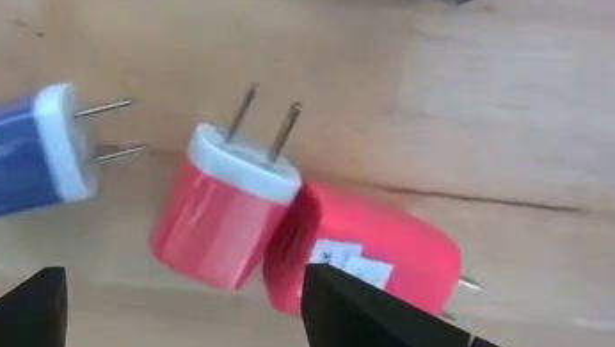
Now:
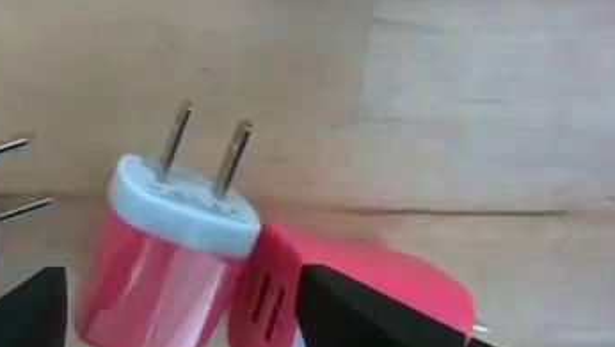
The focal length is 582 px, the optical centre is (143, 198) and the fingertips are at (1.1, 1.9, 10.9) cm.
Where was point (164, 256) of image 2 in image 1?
[224, 197]
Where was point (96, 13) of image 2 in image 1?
[192, 12]
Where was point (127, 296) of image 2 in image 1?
[193, 225]
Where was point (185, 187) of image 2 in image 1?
[245, 149]
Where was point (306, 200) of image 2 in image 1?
[349, 173]
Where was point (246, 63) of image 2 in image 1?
[304, 57]
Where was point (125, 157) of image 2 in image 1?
[202, 125]
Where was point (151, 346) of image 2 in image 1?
[208, 267]
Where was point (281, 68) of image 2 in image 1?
[333, 64]
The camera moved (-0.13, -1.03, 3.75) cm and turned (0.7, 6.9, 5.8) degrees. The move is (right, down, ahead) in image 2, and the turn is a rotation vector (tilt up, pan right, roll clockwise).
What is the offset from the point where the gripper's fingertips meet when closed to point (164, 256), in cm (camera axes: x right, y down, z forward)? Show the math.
Match in image 1: (224, 197)
Lens distortion: small
Without the rotation = (224, 197) rotated by (-0.7, -6.9, -5.8) degrees = (153, 200)
Disparity in y = 200 - 256 = -56 px
Pixels from centre = 200 - 198 = 2 px
Depth = (focal length · move down - pixels from centre · move ahead) / disparity = (582 · (-1.03) - 2 · 3.75) / (-56) = (-599.46 - 7.5) / (-56) = -606.96 / (-56) = 10.8 cm
Right of the camera = (x - centre x) · depth / focal length = (164 - 143) · 10.8 / 582 = 0.4 cm
Down from the camera = (y - centre y) · depth / focal length = (256 - 198) · 10.8 / 582 = 1.1 cm
From the fingertips = (right, down, depth) - fingertips = (0.4, 1.1, 10.8) - (1.1, 1.9, 10.9) = (-0.7, -0.8, -0.1) cm
If I closed now, would that point be between the fingertips? yes
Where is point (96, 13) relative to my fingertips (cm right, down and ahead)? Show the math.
Match in image 1: (192, 12)
Lens distortion: small
Without the rotation = (192, 12) rotated by (-0.7, -6.9, -5.8) degrees = (103, 20)
Disparity in x = 103 - 96 = 7 px, too small to triangulate
Depth ≈ 11.9 cm
Right of the camera = (x - centre x) · depth / focal length = (96 - 143) · 11.9 / 582 = -1.0 cm
Down from the camera = (y - centre y) · depth / focal length = (13 - 198) · 11.9 / 582 = -3.8 cm
From the fingertips = (right, down, depth) - fingertips = (-1.0, -3.8, 11.9) - (1.1, 1.9, 10.9) = (-2.1, -5.7, 1.0) cm
If I closed now, would that point be between the fingertips? no
